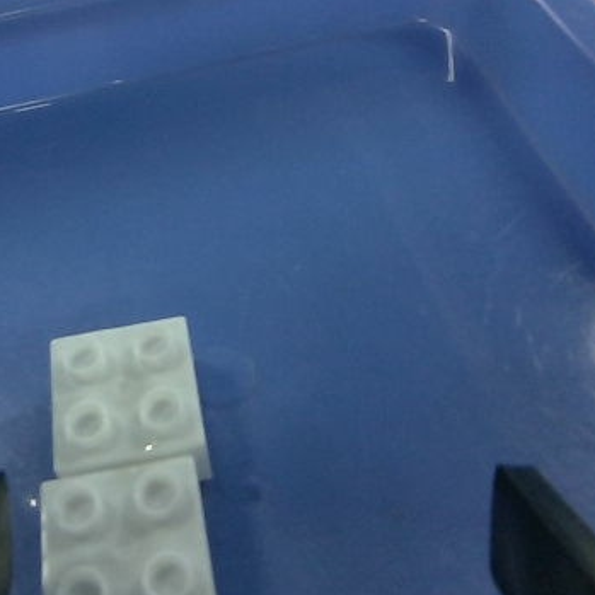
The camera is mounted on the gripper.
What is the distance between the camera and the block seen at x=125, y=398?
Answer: Approx. 6.8 in
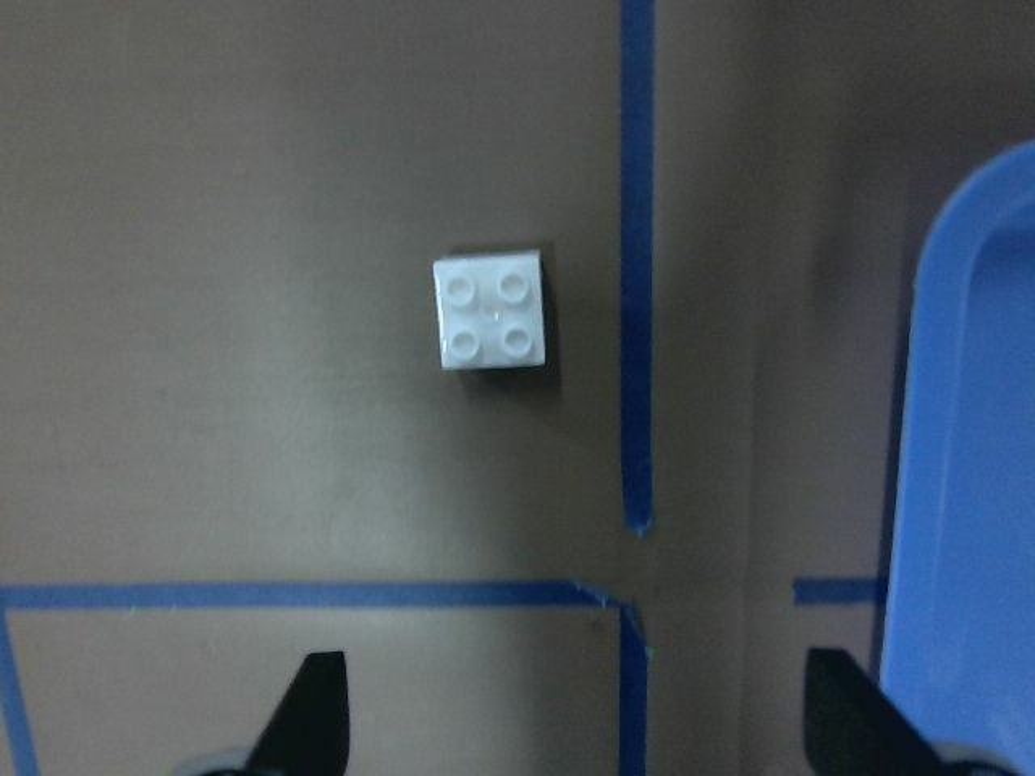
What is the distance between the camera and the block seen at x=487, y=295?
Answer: Approx. 9.2 in
